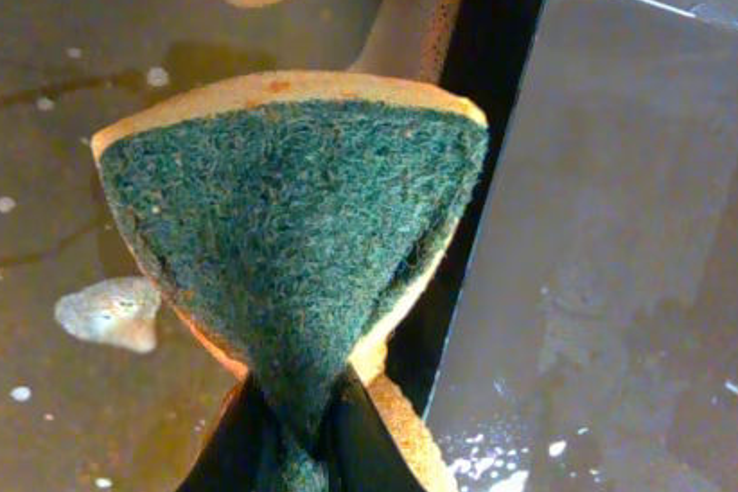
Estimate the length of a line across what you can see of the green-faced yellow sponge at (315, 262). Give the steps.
Physical span ~ 4.9 cm
Edge pixels: (190, 330), (479, 174)
Span in pixels = sqrt((479 - 190)**2 + (330 - 174)**2) = 328 px
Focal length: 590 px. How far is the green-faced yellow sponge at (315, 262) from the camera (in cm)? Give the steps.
Distance from the camera = focal length * physical span / span in pixels = 590 * 4.9 / 328 = 8.8 cm
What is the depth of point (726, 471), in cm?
21.9
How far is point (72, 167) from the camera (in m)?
0.155
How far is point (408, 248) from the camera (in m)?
0.085
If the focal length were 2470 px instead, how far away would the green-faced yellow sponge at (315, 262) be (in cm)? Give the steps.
Distance from the camera = focal length * physical span / span in pixels = 2470 * 4.9 / 328 = 36.9 cm
